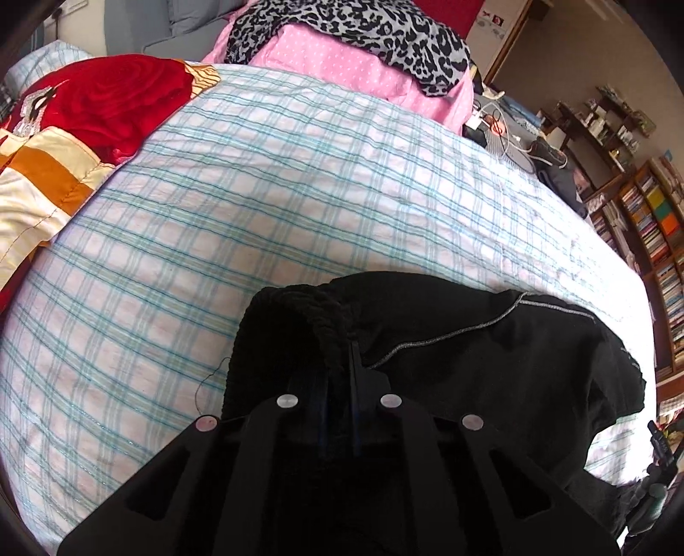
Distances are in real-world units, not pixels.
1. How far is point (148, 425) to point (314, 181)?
Roughly 22.9 cm in a straight line.
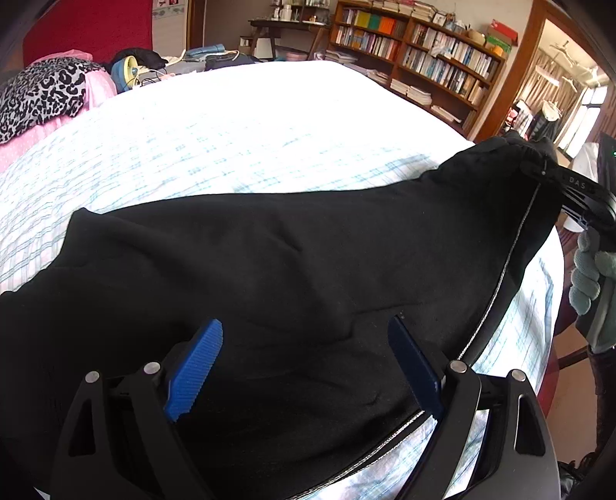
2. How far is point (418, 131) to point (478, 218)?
Roughly 28.1 cm in a straight line.
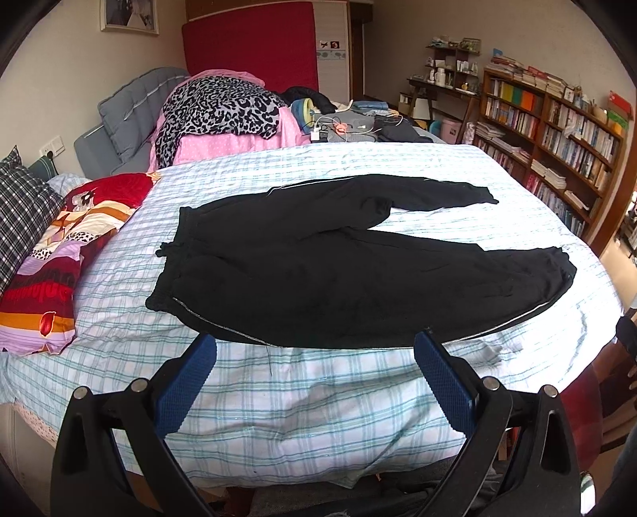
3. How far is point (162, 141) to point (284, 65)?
Roughly 256.6 cm in a straight line.
